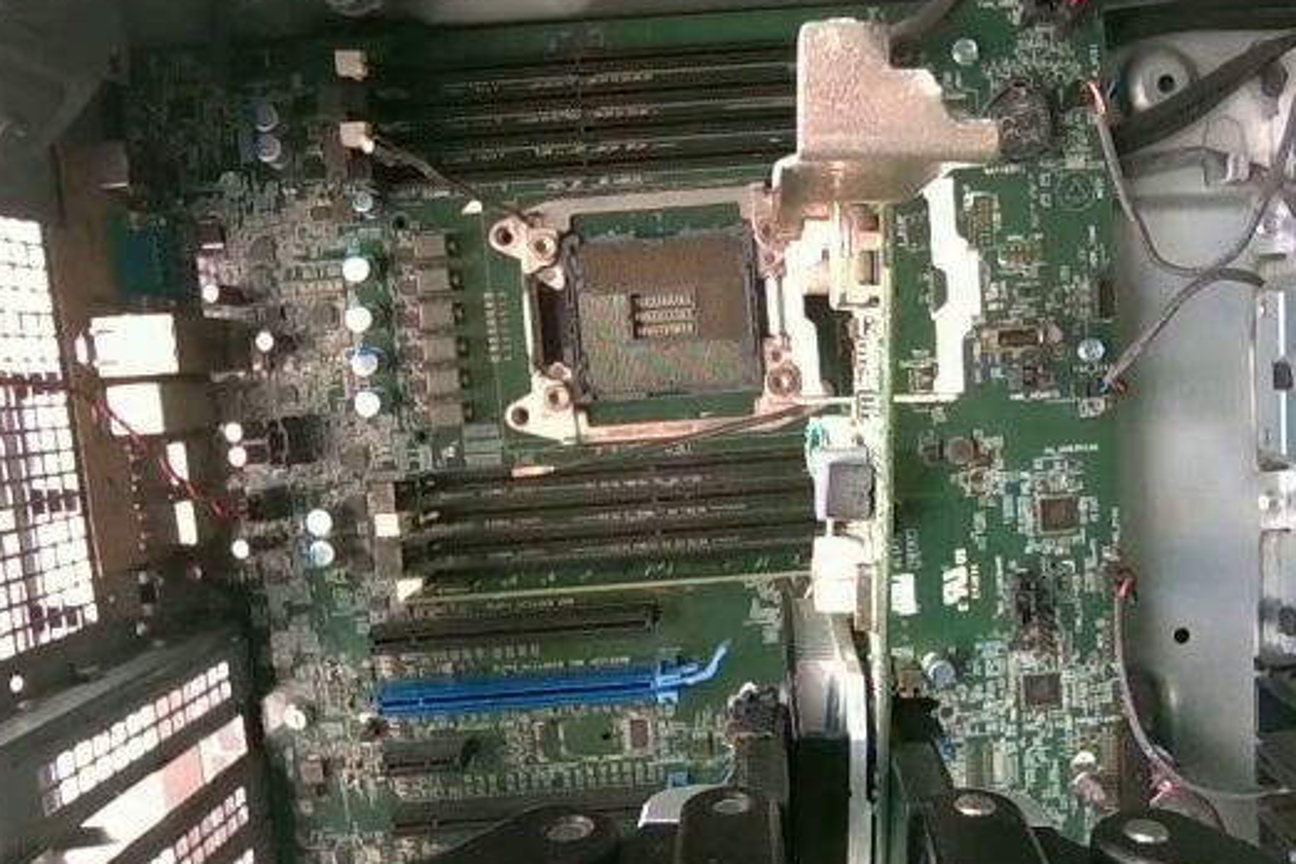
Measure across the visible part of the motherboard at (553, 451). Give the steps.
Physical size ≈ 28.5 cm
Edge pixels: (211, 481), (1109, 403)
Apparent size = √((1109 - 211)² + (481 - 403)²) = 901 px
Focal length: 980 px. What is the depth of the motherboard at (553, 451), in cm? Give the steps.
Depth = focal length · physical size / apparent size = 980 · 28.5 / 901 = 31.0 cm
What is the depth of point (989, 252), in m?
0.308
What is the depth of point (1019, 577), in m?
0.316
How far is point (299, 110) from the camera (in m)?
0.298
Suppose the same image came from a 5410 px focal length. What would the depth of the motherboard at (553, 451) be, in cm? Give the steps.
Depth = focal length · physical size / apparent size = 5410 · 28.5 / 901 = 171.1 cm
